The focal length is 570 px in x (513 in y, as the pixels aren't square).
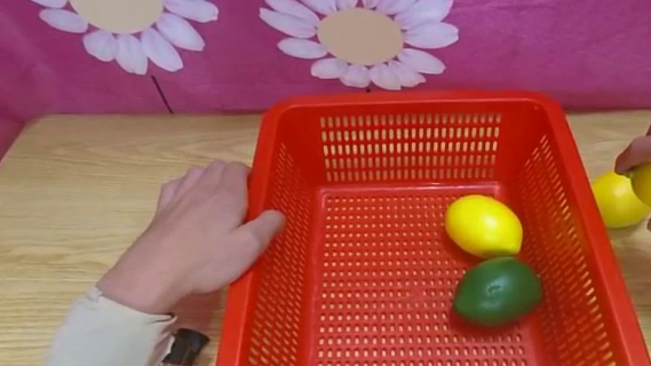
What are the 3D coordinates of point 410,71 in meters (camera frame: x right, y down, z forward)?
(0.087, -0.125, 0.585)

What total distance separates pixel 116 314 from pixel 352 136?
308 millimetres

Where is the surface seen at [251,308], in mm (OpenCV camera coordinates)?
(-50, 95, 389)

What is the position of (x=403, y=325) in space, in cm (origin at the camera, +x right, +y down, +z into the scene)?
(6.6, 13.3, 47.3)

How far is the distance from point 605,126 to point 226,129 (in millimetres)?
428

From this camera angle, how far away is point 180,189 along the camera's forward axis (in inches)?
17.78

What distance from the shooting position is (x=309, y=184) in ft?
1.828

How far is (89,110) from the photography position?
0.690 metres

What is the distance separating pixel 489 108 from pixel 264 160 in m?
0.212

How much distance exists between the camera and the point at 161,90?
0.651 m

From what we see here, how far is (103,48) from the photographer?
1.936ft

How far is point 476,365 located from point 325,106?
0.932ft

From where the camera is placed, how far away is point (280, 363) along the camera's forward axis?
415 millimetres

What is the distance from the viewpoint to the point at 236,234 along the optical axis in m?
0.395

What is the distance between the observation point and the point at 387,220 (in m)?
0.550

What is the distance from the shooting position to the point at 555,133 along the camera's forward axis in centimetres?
47.1
